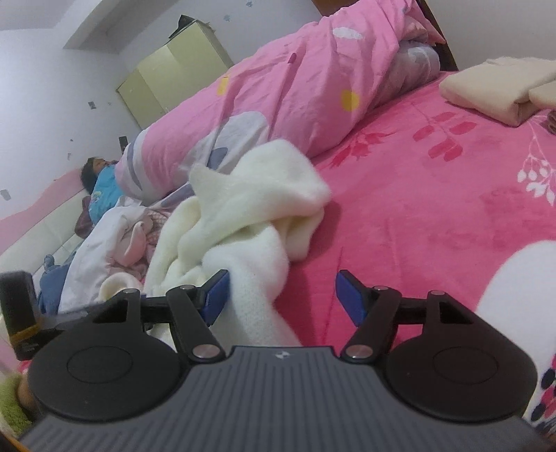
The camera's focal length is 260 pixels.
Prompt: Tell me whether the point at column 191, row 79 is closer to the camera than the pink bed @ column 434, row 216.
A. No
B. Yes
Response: A

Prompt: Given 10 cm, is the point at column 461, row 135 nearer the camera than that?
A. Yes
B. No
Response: B

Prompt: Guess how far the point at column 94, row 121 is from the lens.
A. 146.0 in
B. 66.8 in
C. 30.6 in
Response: B

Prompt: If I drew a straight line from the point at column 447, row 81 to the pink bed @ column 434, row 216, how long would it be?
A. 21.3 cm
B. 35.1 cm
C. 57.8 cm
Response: B

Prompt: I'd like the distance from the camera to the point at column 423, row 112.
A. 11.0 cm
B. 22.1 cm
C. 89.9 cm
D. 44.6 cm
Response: D

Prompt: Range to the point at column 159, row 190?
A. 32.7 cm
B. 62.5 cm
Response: B

